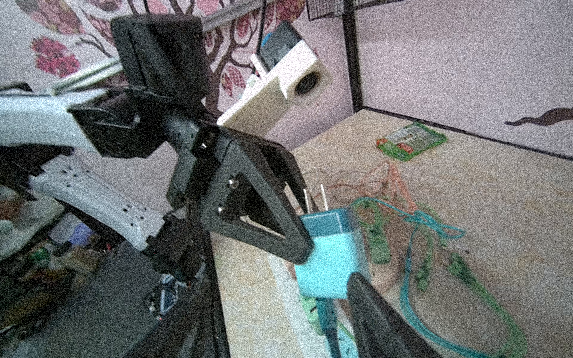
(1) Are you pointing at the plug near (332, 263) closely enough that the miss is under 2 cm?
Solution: No
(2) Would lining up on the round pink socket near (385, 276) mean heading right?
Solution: Yes
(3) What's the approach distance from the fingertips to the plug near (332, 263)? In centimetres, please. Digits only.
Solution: 1.6
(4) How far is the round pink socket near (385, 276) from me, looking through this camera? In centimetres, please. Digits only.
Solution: 31.4
